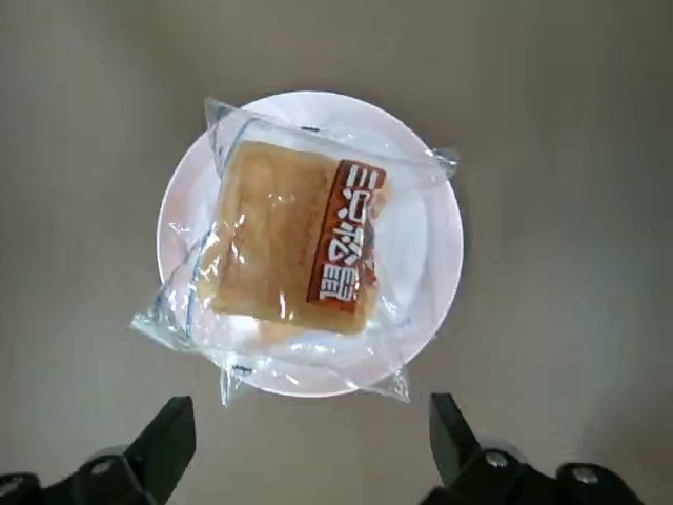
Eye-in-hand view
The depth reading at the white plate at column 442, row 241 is 24.9 centimetres.
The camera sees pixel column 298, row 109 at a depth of 24.4 centimetres.
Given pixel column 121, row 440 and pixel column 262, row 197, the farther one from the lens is pixel column 121, row 440.
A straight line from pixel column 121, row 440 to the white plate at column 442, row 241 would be 25.0 centimetres long.
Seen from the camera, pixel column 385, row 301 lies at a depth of 25.8 centimetres.
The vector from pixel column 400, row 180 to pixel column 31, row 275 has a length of 24.5 centimetres.
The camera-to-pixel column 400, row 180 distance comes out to 24.9 centimetres.
